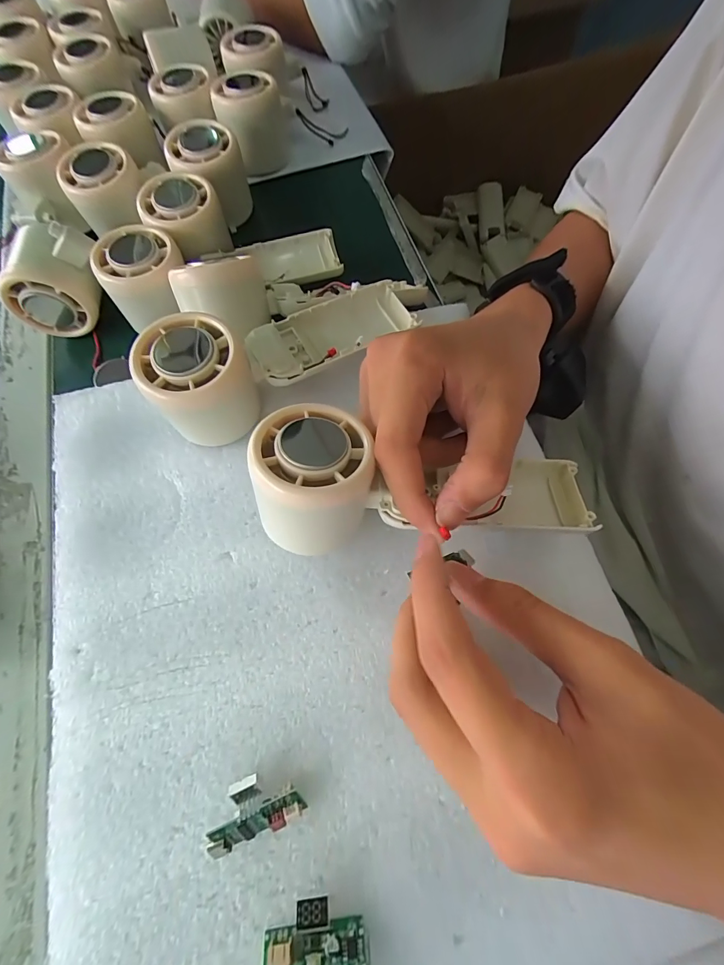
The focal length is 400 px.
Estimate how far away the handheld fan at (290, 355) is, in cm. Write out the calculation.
Opposite edges: (174, 428), (395, 284)
Physical size ≈ 16.4 cm
Size in pixels = sqrt((395 - 174)^2 + (428 - 284)^2) = 264 px
Distance from the camera = focal length * physical size / size in pixels = 400 * 16.4 / 264 = 24.8 cm
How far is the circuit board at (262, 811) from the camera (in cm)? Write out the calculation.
Opposite edges: (205, 849), (306, 803)
Physical size ≈ 4.6 cm
Size in pixels = sqrt((306 - 205)^2 + (849 - 803)^2) = 111 px
Distance from the camera = focal length * physical size / size in pixels = 400 * 4.6 / 111 = 16.6 cm
